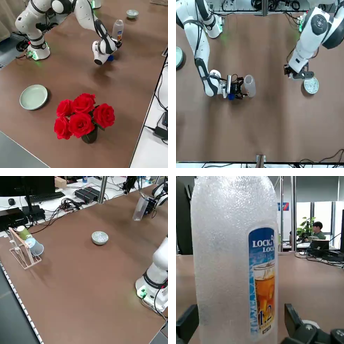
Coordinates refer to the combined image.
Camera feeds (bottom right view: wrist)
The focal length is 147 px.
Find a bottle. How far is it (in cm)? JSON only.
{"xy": [235, 253], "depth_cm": 12.0}
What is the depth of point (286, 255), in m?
1.186
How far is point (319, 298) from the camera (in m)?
0.384
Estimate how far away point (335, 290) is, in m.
0.431
